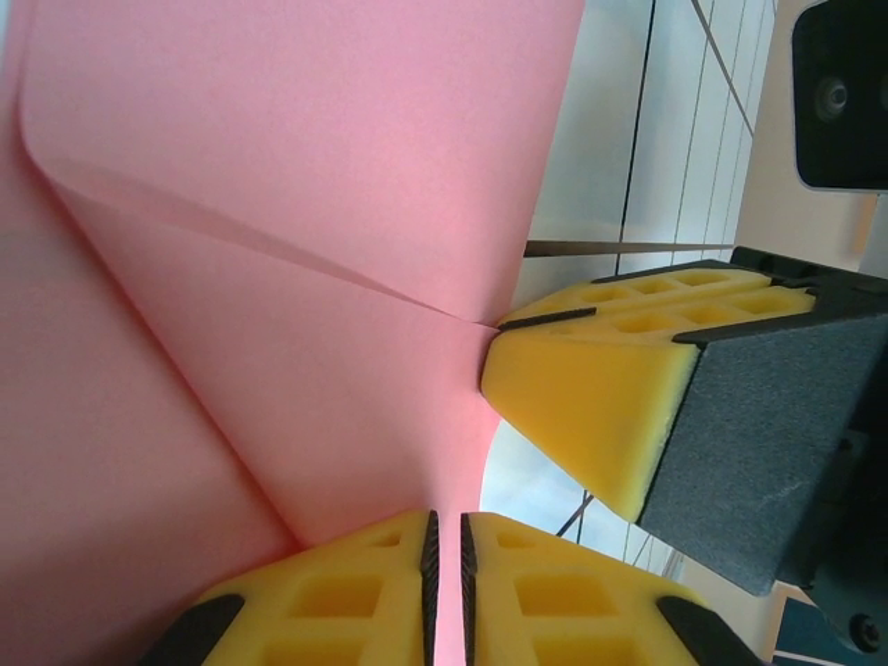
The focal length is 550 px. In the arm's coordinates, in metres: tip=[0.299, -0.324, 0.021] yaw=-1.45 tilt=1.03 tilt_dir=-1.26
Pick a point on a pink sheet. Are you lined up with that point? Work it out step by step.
Pink sheet: at (297, 181)
Spot straight below the gripper: (400, 516)
Offset right in the image ≈ -0.018 m
Offset up in the image ≈ 0.059 m
Image right, in the arm's axes = (cos(yaw), sin(yaw)) = (cos(-1.45), sin(-1.45)) = (0.121, -0.993)
Image up, in the arm's axes = (-sin(yaw), cos(yaw)) = (0.993, 0.121)
Move = offset right × image right + offset up × image up = -0.018 × (0.121, -0.993) + 0.059 × (0.993, 0.121) = (0.056, 0.025) m
New position = tip + move = (0.299, -0.324) + (0.056, 0.025) = (0.355, -0.299) m
Length of the move = √(0.056² + 0.025²) = 0.061 m
Lined up (within 0.02 m)? 0.061 ≥ 0.02, so no
